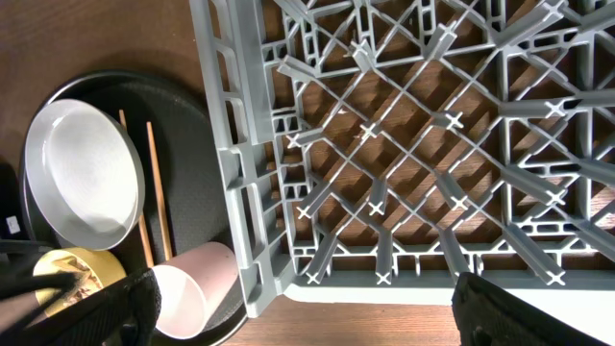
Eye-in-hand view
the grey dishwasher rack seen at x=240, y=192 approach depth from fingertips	14.4 cm
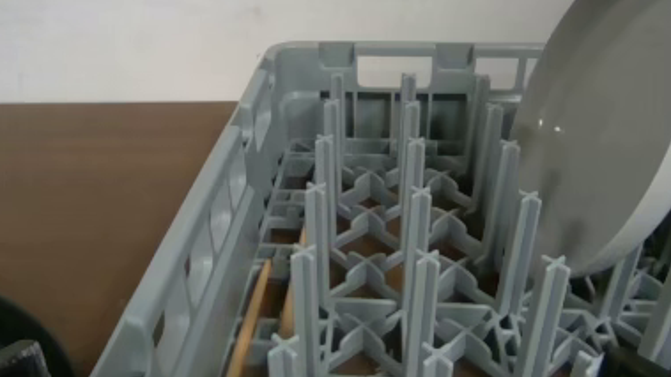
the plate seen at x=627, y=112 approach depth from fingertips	22.5 cm
